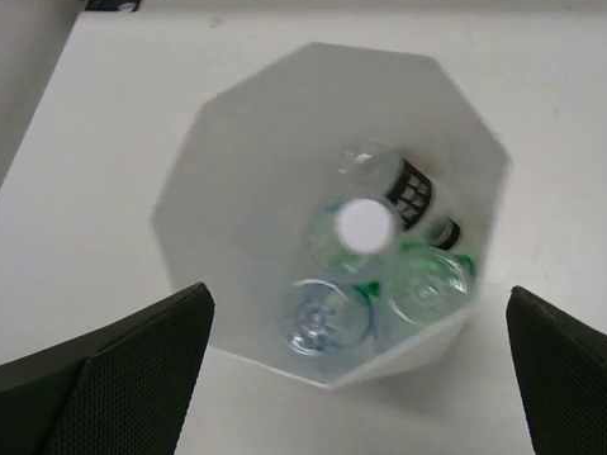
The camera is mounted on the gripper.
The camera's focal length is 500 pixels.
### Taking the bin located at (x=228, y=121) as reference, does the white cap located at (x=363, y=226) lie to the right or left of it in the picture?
Right.

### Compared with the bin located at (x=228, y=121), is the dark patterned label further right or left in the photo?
Right.

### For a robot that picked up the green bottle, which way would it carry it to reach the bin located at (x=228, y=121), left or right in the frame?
Left.

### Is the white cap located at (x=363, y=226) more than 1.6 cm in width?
Yes.

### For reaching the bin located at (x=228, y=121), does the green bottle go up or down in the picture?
Up.

